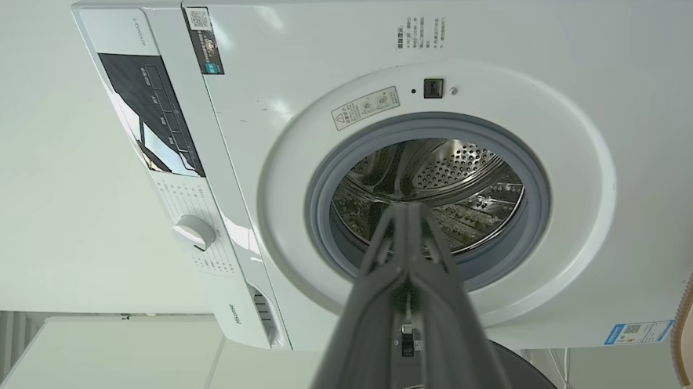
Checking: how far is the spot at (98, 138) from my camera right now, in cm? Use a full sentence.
Seen from the camera, the spot at (98, 138) lies at a depth of 121.2 centimetres.
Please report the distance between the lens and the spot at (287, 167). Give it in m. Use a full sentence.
From the lens, the spot at (287, 167) is about 0.512 metres away.
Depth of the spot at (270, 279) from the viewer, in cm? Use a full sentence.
From the lens, the spot at (270, 279) is about 63.9 centimetres away.
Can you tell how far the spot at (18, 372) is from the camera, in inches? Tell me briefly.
The spot at (18, 372) sits 60.7 inches from the camera.
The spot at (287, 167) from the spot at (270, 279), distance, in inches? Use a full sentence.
The segment joining the spot at (287, 167) and the spot at (270, 279) has a length of 8.5 inches.
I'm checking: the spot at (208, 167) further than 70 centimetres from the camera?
No.
